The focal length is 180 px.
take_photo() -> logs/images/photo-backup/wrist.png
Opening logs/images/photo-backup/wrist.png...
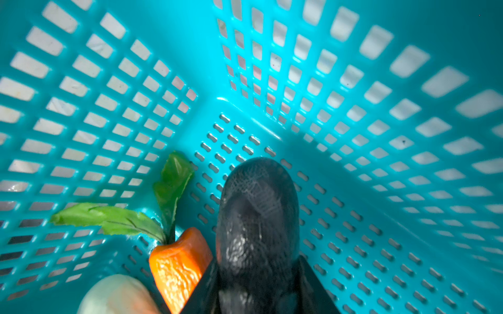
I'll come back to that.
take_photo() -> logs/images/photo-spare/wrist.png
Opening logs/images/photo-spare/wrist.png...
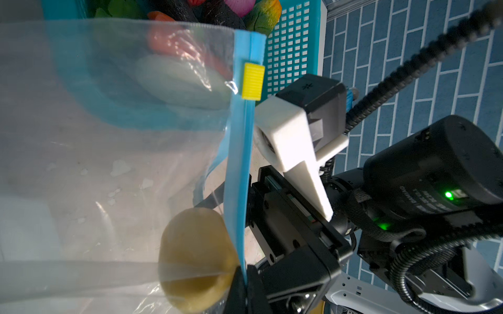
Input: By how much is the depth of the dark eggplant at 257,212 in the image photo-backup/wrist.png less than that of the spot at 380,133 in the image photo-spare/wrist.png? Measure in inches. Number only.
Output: 21.0
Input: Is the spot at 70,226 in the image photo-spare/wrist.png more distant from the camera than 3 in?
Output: yes
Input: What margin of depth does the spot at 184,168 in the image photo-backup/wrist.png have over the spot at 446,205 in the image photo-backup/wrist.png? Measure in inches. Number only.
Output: 2.3
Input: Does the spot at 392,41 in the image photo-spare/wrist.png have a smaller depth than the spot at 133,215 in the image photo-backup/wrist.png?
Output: no
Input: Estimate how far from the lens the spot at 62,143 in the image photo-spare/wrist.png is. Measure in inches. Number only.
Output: 6.8
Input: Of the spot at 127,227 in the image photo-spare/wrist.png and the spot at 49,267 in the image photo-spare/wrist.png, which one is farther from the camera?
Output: spot at 127,227 in the image photo-spare/wrist.png
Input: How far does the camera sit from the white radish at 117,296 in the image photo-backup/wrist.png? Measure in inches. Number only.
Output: 4.7
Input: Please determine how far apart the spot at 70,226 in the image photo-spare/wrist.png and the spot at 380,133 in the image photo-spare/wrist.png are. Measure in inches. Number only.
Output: 31.0
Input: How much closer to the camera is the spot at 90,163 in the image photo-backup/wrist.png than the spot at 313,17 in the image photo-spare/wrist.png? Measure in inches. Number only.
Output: 8.5
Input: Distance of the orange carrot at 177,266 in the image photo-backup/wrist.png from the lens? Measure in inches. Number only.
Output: 4.3
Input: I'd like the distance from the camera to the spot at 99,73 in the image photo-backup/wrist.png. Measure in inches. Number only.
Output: 3.4
